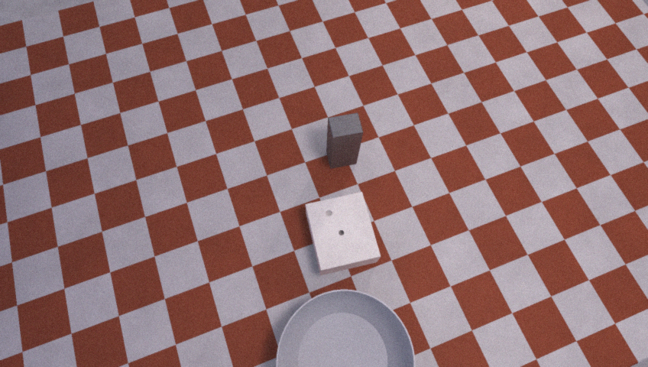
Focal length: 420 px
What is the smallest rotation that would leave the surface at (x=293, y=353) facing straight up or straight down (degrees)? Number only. 60
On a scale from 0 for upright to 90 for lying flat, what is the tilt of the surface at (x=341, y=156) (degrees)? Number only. 0
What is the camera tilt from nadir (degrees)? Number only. 22
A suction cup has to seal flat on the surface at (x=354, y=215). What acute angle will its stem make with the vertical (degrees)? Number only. 0
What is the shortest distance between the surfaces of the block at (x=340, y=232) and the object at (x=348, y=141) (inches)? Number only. 2
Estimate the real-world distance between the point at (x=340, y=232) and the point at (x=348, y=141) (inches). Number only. 5
